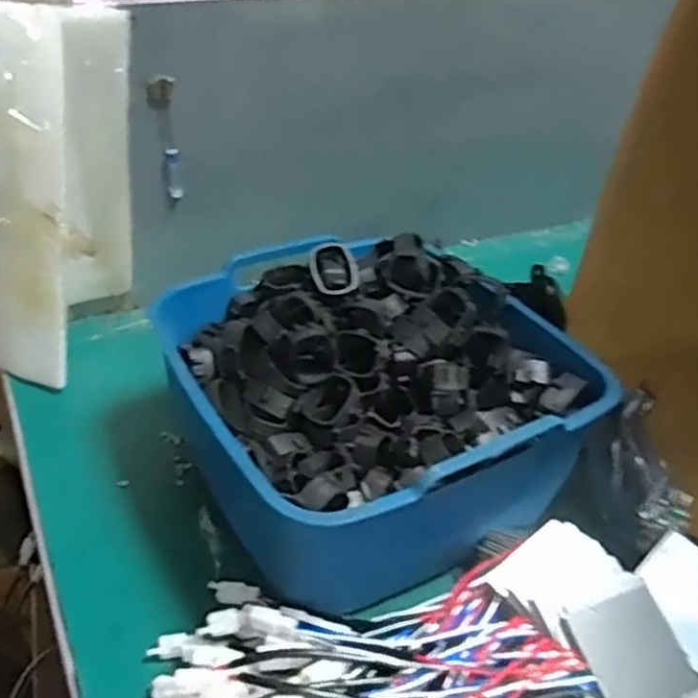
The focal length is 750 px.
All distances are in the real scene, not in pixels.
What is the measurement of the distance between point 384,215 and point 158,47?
365mm

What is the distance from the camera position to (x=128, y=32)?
2.159ft

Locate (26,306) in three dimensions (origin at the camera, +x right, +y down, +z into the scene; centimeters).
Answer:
(-30.3, -4.0, 67.4)

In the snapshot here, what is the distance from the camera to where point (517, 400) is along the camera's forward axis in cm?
61.2

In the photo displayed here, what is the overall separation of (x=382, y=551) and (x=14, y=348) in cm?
39.6

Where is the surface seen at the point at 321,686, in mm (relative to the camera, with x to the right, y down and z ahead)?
(-17, 195, 447)

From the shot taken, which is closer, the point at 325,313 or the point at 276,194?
the point at 325,313

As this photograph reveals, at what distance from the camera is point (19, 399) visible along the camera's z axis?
0.70 metres

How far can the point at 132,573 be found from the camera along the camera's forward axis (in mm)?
565

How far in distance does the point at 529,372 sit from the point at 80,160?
46.3cm

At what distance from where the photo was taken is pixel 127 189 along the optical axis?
756 mm

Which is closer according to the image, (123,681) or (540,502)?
(123,681)

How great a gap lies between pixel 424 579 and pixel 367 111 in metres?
0.54

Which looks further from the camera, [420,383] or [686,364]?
[686,364]

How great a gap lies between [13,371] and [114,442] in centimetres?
13.7

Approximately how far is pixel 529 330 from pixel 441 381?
8.4cm

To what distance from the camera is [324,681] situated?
0.45 metres

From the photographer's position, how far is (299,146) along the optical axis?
2.789ft

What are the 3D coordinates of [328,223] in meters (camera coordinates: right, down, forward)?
(-0.026, -0.156, 0.916)

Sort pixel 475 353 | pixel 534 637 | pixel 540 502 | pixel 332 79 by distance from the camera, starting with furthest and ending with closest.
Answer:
pixel 332 79, pixel 475 353, pixel 540 502, pixel 534 637

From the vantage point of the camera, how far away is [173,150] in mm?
754

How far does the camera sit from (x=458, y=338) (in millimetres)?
630

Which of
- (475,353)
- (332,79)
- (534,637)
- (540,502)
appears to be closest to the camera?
(534,637)
